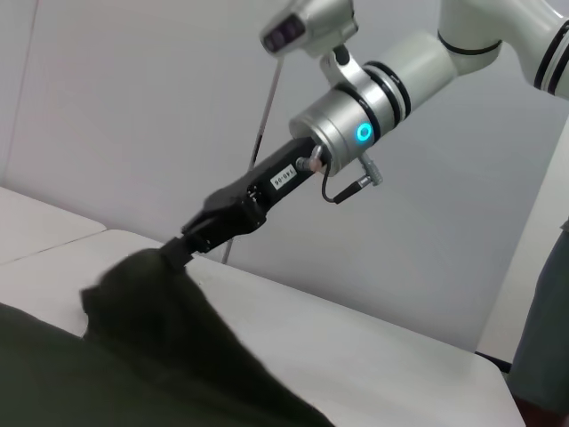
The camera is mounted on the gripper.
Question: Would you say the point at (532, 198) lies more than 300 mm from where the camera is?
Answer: Yes.

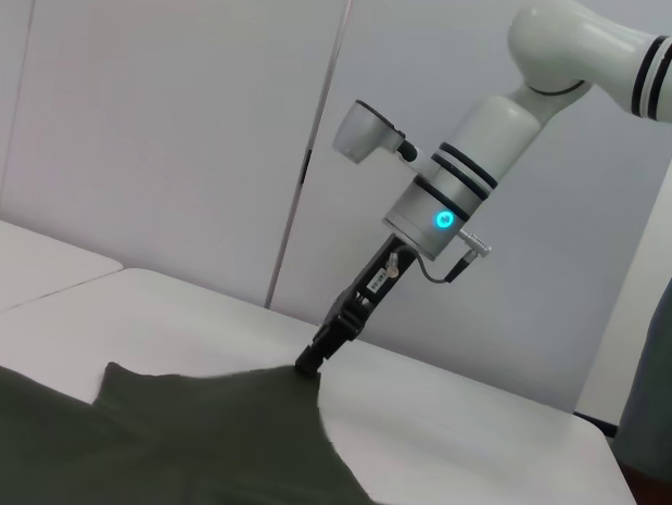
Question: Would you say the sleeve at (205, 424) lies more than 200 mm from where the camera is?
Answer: Yes.

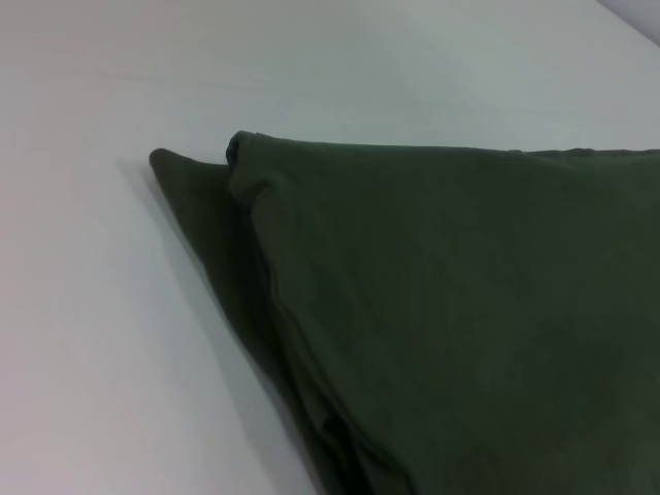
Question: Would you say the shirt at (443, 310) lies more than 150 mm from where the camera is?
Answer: Yes.

